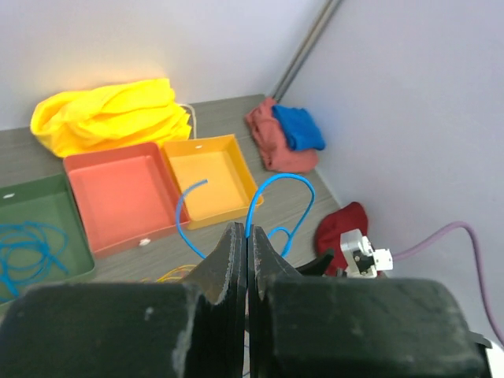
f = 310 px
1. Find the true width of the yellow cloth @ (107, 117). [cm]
Maybe 12.4 cm.
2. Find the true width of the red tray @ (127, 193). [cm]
Maybe 18.8 cm.
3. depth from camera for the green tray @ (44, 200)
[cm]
59.3 cm, roughly.
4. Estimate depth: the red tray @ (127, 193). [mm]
The depth is 653 mm.
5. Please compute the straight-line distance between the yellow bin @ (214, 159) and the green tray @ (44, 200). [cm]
Best guess: 38.1 cm.
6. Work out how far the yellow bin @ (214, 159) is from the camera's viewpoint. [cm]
About 79.9 cm.
